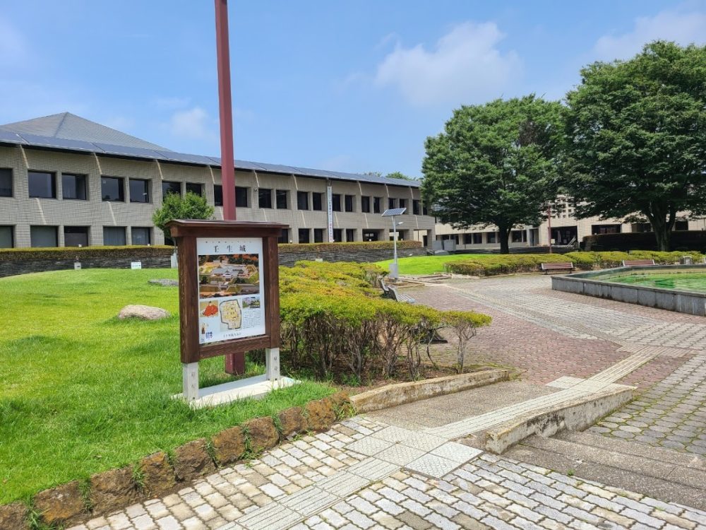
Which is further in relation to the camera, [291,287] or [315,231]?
[315,231]

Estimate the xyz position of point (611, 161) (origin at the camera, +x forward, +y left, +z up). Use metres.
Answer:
(34.81, -18.41, 7.38)

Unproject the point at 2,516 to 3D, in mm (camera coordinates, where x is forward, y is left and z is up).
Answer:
(2980, 2141, -1537)

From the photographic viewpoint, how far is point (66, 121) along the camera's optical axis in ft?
134

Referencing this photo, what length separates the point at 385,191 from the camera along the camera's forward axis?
165 feet

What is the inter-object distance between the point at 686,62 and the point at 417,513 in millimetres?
40757

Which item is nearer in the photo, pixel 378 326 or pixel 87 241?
pixel 378 326

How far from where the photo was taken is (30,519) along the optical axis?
307 cm

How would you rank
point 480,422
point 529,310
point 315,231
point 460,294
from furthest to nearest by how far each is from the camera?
point 315,231 > point 460,294 > point 529,310 > point 480,422

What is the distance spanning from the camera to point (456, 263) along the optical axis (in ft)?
87.8

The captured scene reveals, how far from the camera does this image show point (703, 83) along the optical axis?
33344mm

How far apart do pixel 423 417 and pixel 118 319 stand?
7.52 m

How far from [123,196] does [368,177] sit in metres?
23.9

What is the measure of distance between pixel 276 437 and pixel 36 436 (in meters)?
1.98

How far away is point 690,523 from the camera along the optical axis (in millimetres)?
3000

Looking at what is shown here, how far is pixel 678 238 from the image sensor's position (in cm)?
4138

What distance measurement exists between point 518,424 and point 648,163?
35.8 m

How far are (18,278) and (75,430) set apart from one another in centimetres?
1907

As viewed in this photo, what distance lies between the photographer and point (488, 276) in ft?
85.9

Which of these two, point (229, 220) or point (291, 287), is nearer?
point (229, 220)

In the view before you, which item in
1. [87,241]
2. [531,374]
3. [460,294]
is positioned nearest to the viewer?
[531,374]

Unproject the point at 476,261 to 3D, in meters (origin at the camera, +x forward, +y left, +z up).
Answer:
(26.53, -6.70, 0.17)

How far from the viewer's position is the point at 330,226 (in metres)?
44.6
